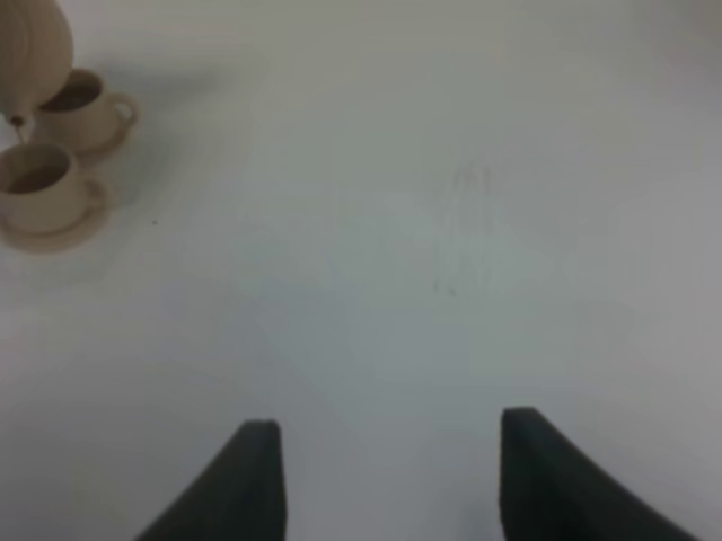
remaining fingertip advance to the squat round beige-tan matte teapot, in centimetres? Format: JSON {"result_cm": 31.2}
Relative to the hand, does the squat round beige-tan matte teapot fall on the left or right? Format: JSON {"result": "left"}
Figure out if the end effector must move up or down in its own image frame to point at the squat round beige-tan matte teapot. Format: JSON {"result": "up"}
